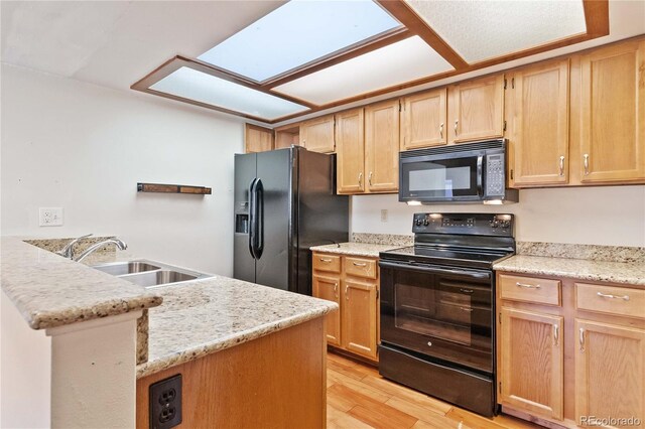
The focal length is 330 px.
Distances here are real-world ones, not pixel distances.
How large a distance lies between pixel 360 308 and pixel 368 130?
1.51 metres

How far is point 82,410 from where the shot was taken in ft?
1.67

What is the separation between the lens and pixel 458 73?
2.26m

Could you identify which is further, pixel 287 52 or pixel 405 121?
pixel 405 121

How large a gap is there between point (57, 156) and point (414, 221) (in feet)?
9.02

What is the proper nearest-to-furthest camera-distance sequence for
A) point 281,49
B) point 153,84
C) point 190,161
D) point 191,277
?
point 191,277 → point 281,49 → point 153,84 → point 190,161

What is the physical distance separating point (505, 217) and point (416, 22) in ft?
5.01

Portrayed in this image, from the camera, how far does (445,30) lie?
173cm

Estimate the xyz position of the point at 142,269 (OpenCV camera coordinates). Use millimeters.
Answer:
(-1101, 336, 2041)

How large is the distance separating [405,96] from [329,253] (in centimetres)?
143

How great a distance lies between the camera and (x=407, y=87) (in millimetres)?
2510

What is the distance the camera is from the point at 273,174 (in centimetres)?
297

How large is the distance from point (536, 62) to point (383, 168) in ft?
4.08

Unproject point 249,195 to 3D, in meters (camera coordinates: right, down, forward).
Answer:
(-0.69, -0.18, 3.13)

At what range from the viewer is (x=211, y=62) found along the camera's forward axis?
2131 mm

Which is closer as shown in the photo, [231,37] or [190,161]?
[231,37]

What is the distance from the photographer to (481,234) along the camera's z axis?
8.24 feet

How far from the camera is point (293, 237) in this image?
283 cm

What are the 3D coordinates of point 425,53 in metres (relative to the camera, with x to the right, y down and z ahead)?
(0.62, -0.97, 2.02)

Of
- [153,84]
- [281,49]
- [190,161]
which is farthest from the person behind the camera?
[190,161]

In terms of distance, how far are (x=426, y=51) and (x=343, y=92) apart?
0.82 m

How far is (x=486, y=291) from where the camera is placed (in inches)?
78.3

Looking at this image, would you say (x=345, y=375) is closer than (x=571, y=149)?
No
